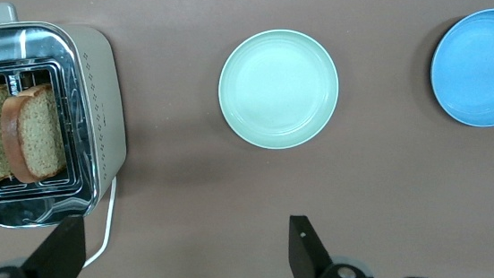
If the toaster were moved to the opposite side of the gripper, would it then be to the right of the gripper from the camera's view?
yes

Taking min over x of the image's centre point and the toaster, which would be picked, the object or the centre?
the object

